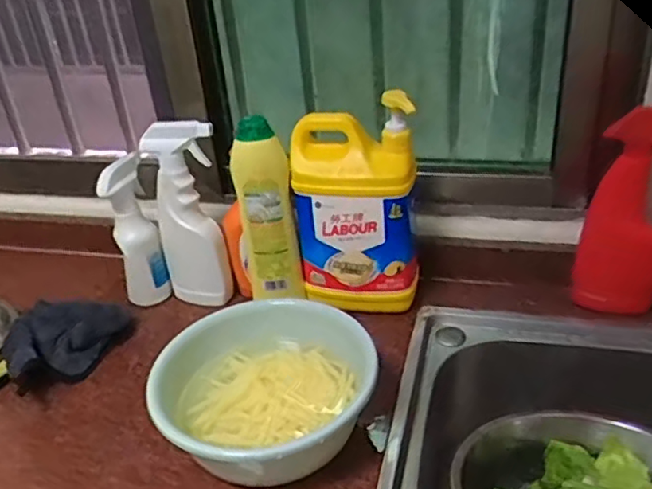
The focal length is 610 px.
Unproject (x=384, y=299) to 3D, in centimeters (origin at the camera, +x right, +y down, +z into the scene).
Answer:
(7.6, 7.0, 78.5)

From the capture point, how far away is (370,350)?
619 mm

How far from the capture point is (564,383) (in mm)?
767

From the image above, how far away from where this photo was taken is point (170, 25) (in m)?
0.82

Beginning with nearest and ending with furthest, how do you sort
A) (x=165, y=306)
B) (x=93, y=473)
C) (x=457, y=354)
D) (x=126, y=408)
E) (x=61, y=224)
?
(x=93, y=473)
(x=126, y=408)
(x=457, y=354)
(x=165, y=306)
(x=61, y=224)

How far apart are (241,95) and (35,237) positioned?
41.3cm

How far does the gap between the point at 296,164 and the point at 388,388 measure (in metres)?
0.28

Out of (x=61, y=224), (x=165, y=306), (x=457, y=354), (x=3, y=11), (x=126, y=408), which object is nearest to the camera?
(x=126, y=408)

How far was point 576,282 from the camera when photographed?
0.77 metres

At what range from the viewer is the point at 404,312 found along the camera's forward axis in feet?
2.62

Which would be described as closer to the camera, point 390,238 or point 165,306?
point 390,238

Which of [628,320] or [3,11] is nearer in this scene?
[628,320]

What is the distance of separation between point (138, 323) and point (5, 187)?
411mm

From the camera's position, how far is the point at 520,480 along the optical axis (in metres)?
0.59

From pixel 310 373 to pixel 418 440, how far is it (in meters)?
0.14

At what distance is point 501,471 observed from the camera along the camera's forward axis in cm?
60.0

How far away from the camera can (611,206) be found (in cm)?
69.3

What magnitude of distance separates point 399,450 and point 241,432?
0.534 ft

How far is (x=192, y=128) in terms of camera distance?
2.486ft

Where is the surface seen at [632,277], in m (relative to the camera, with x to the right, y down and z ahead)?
(0.384, 0.042, 0.750)

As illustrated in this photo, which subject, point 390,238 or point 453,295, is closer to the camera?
point 390,238

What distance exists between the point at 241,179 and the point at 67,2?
60.5 cm

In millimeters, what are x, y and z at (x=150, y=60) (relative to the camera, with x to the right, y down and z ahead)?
(-247, -259, 874)
